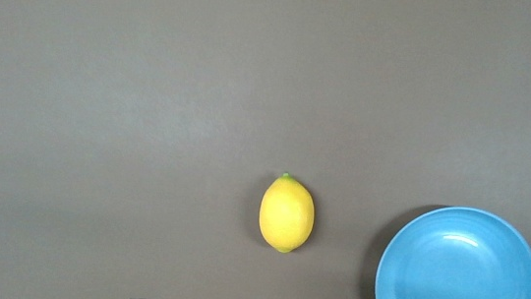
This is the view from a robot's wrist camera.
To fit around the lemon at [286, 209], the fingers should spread 7.2 centimeters.
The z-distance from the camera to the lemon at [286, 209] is 42.7 centimeters.
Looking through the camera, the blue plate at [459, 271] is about 47.3 centimeters away.
